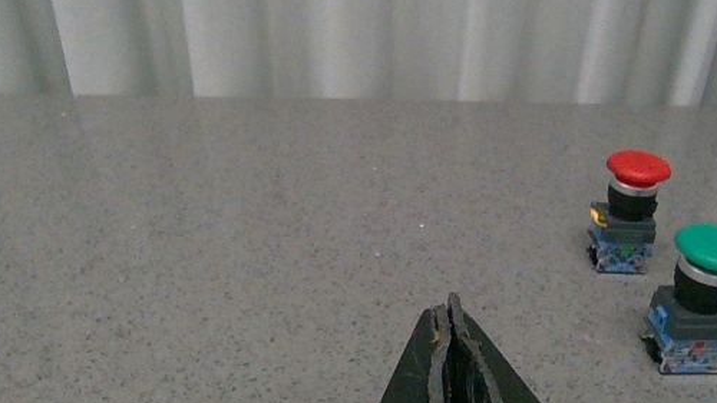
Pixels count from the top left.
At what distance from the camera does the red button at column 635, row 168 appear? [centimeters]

The camera is 34.9 centimeters from the red button at column 635, row 168.

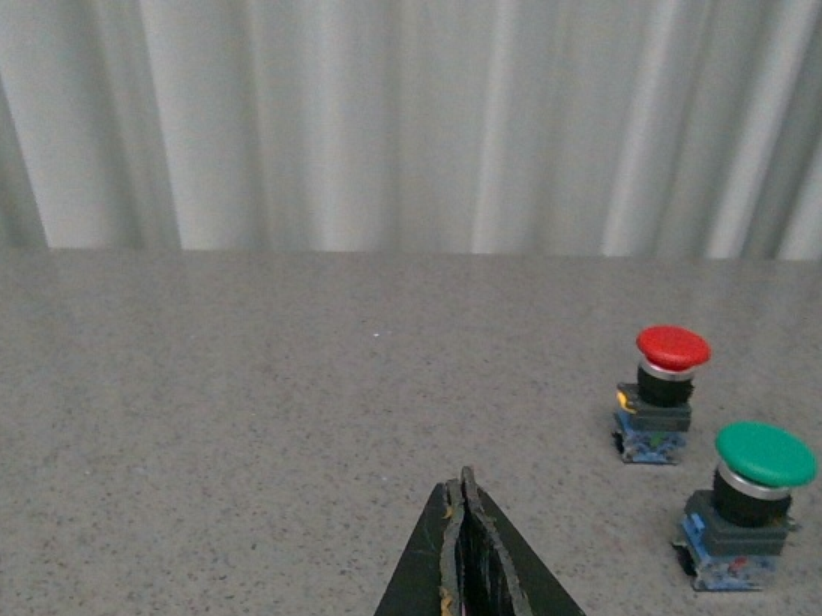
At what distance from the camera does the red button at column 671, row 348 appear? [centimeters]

The camera is 32.0 centimeters from the red button at column 671, row 348.

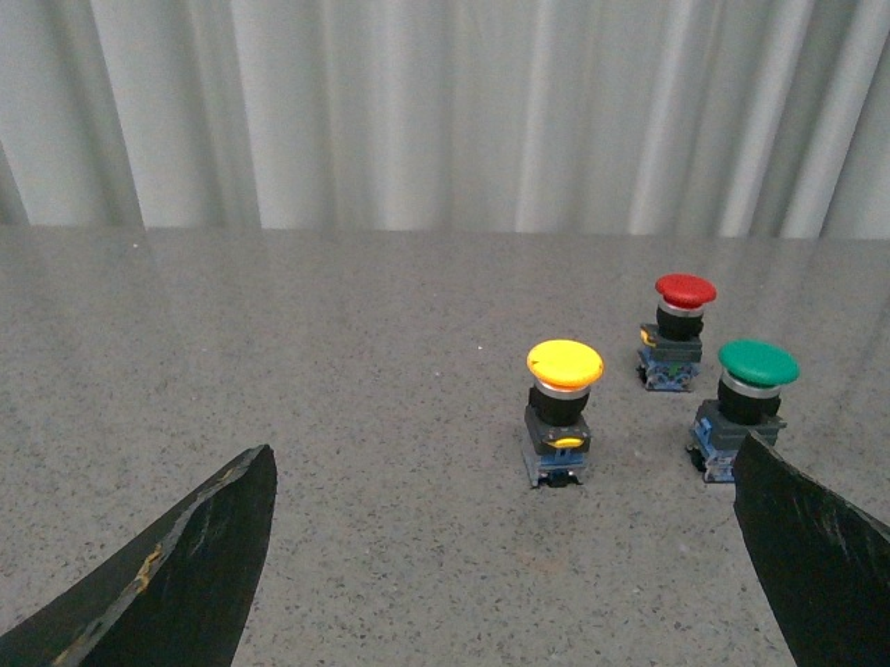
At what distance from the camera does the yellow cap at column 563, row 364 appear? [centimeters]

The camera is 28.1 centimeters from the yellow cap at column 563, row 364.

